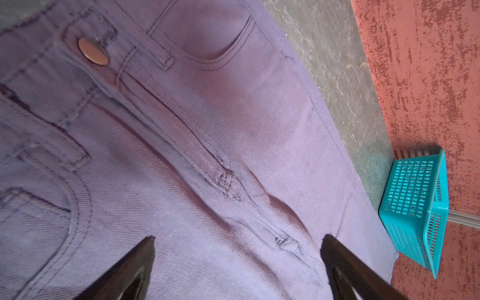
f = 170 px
Query: Would you say the trousers near column 207, row 124 is left or right of the gripper?
A. right B. left
Result: B
Query: Approach-axis distance from fingertips to the trousers near column 207, row 124, please.
A. 4 inches B. 7 inches
Result: A
Query: In the picture from the camera on the wrist, what's the up/down difference between the trousers near column 207, row 124 and the gripper's direction line?
A. 1 inch up B. 1 inch down
Result: A
